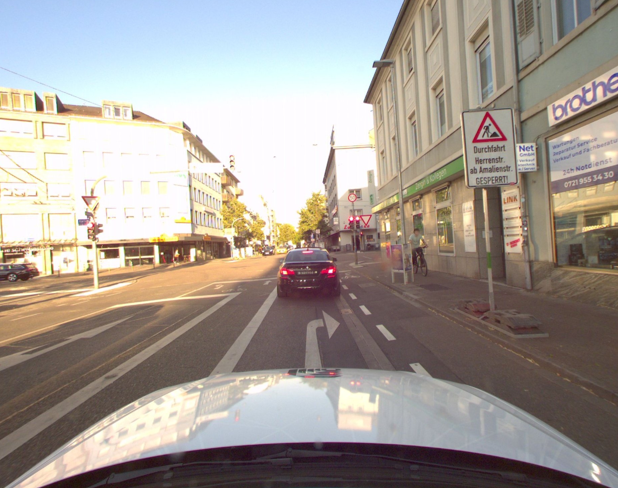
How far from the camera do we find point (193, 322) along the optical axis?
6.83 metres

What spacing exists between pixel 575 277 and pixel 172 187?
39.3 meters

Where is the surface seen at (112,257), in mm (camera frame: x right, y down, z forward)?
(-23921, 1620, 39587)

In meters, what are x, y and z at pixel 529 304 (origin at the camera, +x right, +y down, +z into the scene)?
(4.20, 1.14, 6.17)

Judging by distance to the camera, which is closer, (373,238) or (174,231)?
(174,231)

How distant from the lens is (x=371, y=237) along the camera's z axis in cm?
5023

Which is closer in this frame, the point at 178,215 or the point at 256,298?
the point at 256,298

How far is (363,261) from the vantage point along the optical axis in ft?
75.2

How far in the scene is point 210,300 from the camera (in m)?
9.64

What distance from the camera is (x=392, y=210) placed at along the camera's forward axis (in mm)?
18923

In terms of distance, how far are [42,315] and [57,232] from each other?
31500 mm

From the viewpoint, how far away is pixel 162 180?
1497 inches

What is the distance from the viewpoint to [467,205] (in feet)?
33.4

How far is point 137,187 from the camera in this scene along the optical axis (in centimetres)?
3707

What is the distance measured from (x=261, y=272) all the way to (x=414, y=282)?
35.2 ft

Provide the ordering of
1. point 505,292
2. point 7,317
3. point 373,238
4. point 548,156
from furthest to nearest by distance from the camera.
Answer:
point 373,238
point 7,317
point 505,292
point 548,156

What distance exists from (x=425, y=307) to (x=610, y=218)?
461 centimetres

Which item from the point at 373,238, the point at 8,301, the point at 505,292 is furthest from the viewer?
the point at 373,238

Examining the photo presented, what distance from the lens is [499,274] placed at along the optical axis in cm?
975

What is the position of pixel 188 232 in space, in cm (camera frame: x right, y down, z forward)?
(-1485, -135, 4007)

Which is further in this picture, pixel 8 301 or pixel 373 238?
pixel 373 238

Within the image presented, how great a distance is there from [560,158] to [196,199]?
42.5 metres

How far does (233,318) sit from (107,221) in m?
35.6
